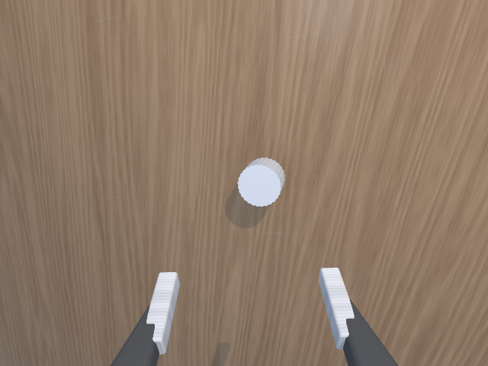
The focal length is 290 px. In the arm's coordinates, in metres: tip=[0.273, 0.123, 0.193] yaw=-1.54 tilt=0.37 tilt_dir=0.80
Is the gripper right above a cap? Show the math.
Cap: at (261, 181)
Spot straight below the gripper: (283, 189)
Gap right in the picture: about -0.015 m
Gap up in the picture: about 0.013 m
Picture right, in the arm's axes = (cos(yaw), sin(yaw)) = (cos(-1.54), sin(-1.54)) = (0.031, -1.000)
Picture up, in the arm's axes = (-sin(yaw), cos(yaw)) = (1.000, 0.031)
Move = gap right * picture right + gap up * picture up = -0.015 * (0.031, -1.000) + 0.013 * (1.000, 0.031) = (0.013, 0.015) m
Goal = tip + move = (0.273, 0.123) + (0.013, 0.015) = (0.286, 0.138) m
Distance to move = sqrt(0.013^2 + 0.015^2) = 0.01985 m
Lined up (within 0.02 m)? 0.01985 < 0.02, so yes
